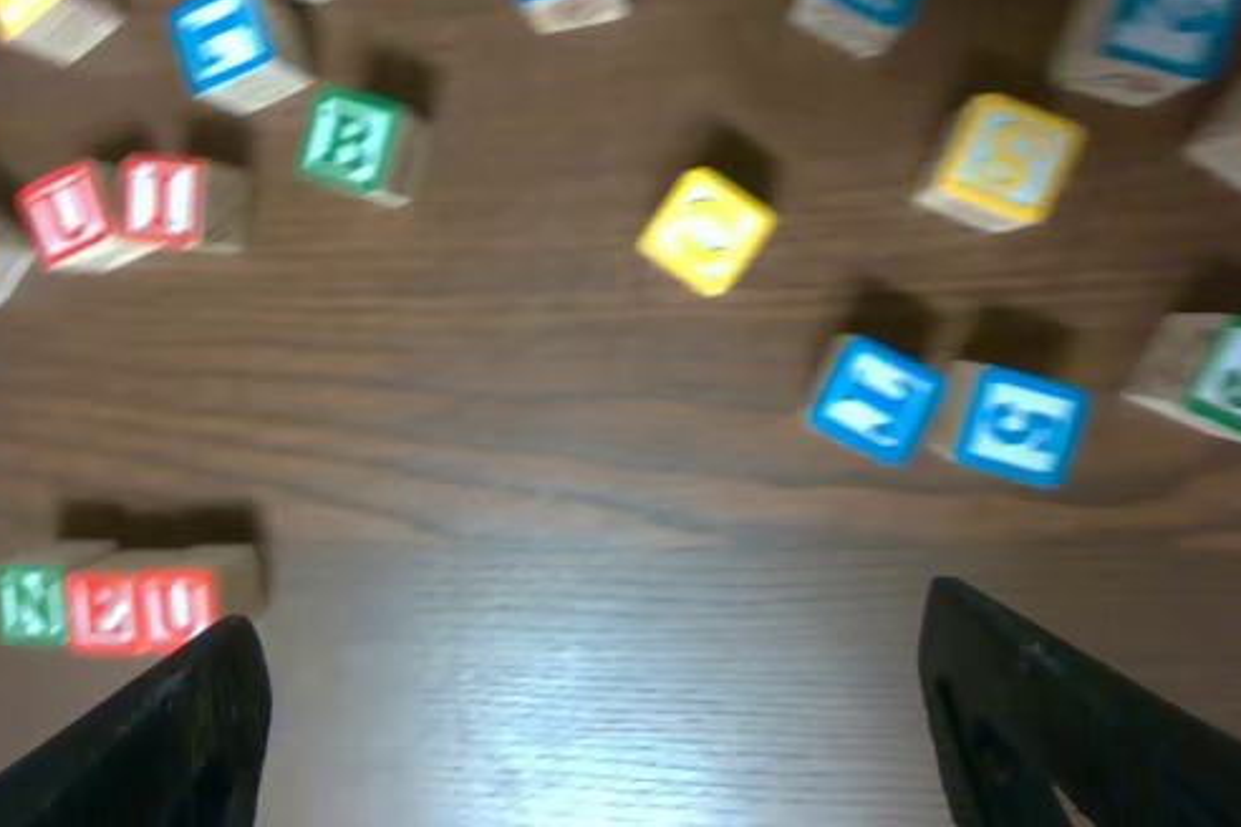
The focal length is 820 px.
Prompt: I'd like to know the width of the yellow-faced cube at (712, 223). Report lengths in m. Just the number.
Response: 0.031

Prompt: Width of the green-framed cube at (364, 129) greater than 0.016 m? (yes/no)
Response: yes

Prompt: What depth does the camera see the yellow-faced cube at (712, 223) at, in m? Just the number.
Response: 0.248

